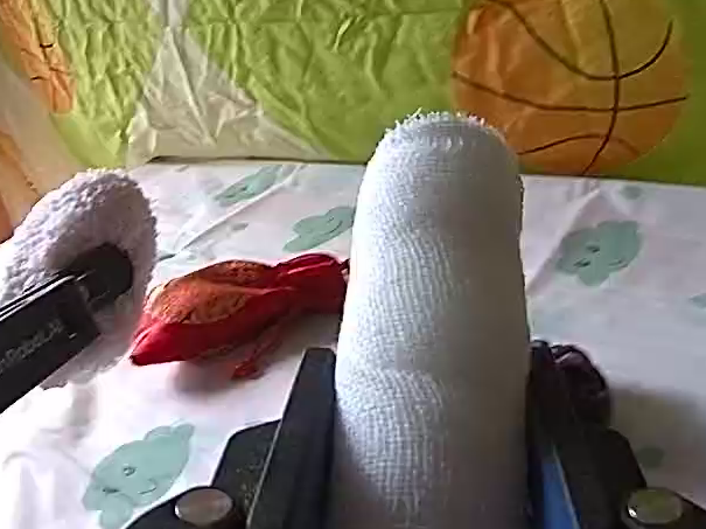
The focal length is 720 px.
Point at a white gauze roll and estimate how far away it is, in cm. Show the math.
Pixel: (435, 326)
Endpoints: (339, 339), (528, 343)
Span in pixels = √((528 − 339)² + (343 − 339)²) = 189 px
Real span ≈ 3.0 cm
Depth = focal length × real span ÷ span in pixels = 720 × 3.0 ÷ 189 = 11.4 cm
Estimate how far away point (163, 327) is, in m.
0.341
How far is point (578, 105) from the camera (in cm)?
42.0
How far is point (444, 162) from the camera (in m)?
0.125
